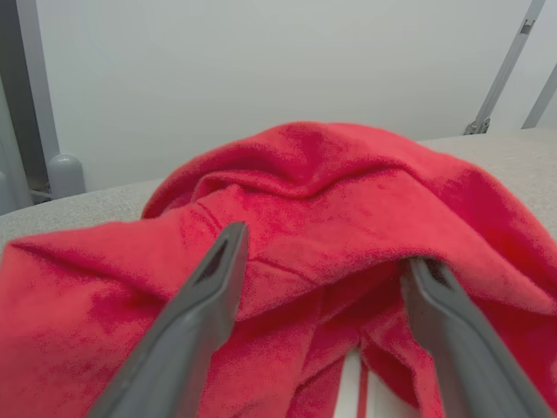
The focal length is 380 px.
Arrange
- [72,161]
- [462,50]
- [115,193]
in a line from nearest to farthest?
1. [115,193]
2. [72,161]
3. [462,50]

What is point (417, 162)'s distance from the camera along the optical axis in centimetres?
11.0

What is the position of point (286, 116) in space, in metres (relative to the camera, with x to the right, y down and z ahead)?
(0.014, -0.165, 0.673)

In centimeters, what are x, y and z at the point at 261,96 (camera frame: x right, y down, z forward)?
(-2.7, -18.3, 62.5)

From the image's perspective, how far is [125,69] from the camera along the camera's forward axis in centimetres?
49.9

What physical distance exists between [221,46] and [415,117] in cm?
52.3

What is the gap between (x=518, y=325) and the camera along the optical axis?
0.384 feet

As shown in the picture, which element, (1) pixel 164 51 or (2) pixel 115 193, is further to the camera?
(1) pixel 164 51

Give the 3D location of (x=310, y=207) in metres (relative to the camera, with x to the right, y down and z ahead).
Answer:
(0.010, -0.001, 0.115)

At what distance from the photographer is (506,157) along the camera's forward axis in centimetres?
43.7

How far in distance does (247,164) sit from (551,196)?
0.376 meters

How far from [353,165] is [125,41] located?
18.32 inches

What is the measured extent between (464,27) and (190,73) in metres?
0.604

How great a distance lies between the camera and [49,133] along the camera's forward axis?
0.500 metres

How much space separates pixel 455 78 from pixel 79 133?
0.792 metres

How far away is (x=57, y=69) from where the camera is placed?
462 millimetres

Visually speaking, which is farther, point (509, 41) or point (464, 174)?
point (509, 41)

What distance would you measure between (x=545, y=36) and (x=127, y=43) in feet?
3.148

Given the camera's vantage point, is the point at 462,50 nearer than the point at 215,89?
No

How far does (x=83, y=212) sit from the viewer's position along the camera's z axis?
11.13 inches

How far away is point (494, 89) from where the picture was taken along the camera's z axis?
974mm

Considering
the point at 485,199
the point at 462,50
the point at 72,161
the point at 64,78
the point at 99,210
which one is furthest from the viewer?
the point at 462,50

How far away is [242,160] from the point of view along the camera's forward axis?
0.129 metres
